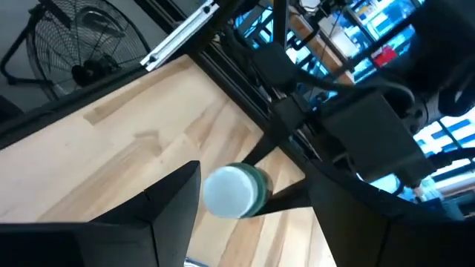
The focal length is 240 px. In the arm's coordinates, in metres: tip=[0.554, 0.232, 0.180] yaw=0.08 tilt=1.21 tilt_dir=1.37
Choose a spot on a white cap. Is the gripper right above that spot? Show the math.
White cap: at (230, 188)
Spot straight below the gripper: (240, 187)
Gap right in the image ≈ -0.003 m
Gap up in the image ≈ 0.000 m
Image right, in the arm's axes = (cos(yaw), sin(yaw)) = (cos(0.08), sin(0.08)) = (0.997, 0.080)
Image up, in the arm's axes = (-sin(yaw), cos(yaw)) = (-0.080, 0.997)
Move = gap right × image right + gap up × image up = -0.003 × (0.997, 0.080) + 0.000 × (-0.080, 0.997) = (-0.003, 0.000) m
Target = tip + move = (0.554, 0.232) + (-0.003, 0.000) = (0.551, 0.232) m
Length of the move = √((-0.003)² + 0.000²) = 0.003 m
Lined up (within 0.02 m)? 0.003 < 0.02, so yes
